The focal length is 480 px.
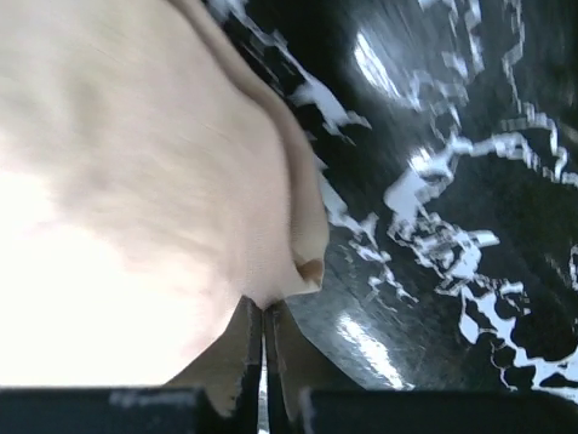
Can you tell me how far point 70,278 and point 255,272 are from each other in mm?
67

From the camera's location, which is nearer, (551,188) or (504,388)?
(551,188)

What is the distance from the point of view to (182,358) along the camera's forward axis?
17.9 cm

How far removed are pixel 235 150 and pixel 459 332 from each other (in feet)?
0.369

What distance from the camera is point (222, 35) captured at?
125 millimetres

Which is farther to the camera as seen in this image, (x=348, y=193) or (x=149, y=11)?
(x=348, y=193)

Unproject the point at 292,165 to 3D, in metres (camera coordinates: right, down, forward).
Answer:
(0.001, -0.015, 0.142)

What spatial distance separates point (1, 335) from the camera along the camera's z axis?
176 mm

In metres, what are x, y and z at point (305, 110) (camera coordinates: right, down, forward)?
(0.005, -0.030, 0.137)

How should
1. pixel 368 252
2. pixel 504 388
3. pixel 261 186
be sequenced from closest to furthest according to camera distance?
1. pixel 261 186
2. pixel 368 252
3. pixel 504 388

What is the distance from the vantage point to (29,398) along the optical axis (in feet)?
0.107

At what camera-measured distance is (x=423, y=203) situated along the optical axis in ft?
0.500

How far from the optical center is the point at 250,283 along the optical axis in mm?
146

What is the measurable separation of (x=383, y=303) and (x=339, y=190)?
5.1cm

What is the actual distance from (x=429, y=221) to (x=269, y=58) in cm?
7.2

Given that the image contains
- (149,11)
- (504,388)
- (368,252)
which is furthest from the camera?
(504,388)

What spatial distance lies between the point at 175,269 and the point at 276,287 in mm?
38

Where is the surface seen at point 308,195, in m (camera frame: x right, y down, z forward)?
(0.006, -0.006, 0.146)

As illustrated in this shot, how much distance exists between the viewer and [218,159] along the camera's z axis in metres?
0.140

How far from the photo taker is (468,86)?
133 mm

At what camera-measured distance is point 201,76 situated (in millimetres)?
130

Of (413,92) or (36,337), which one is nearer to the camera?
(413,92)
